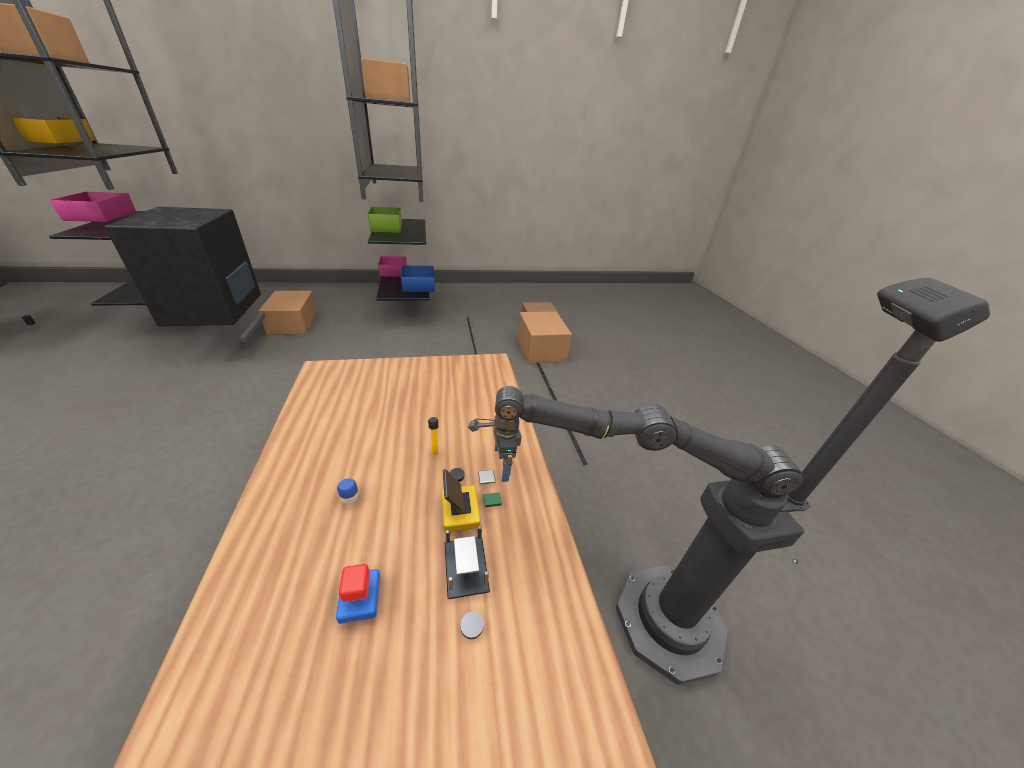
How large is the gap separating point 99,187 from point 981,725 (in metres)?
7.257

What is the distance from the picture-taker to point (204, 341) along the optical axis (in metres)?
3.316

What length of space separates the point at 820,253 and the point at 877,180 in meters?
0.715

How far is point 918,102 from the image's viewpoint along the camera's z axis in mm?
3053

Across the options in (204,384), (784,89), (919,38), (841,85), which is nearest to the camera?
(204,384)

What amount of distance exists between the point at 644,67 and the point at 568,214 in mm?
1636

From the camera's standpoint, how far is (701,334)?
4202 mm

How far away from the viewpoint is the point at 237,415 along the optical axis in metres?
2.575

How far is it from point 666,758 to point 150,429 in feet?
10.761

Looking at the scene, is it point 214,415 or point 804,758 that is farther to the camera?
point 214,415

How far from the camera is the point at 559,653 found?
0.865m

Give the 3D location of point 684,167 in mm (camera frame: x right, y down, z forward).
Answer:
(2212, -2777, 4729)

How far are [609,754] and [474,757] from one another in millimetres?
267

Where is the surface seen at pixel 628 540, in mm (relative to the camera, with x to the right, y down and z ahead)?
(635, 852, 2009)

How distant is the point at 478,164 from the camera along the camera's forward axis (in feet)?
13.983

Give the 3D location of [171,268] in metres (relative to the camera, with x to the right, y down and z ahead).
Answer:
(-2.368, -0.803, 2.564)

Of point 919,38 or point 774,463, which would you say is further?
point 919,38

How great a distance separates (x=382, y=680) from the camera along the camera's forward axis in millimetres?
800

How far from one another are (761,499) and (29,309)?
6.009 metres

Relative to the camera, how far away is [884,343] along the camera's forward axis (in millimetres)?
3374

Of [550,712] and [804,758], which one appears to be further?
[804,758]

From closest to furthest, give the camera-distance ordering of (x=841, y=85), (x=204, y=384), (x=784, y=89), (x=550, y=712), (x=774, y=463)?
(x=550, y=712) → (x=774, y=463) → (x=204, y=384) → (x=841, y=85) → (x=784, y=89)

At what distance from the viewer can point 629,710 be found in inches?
31.08
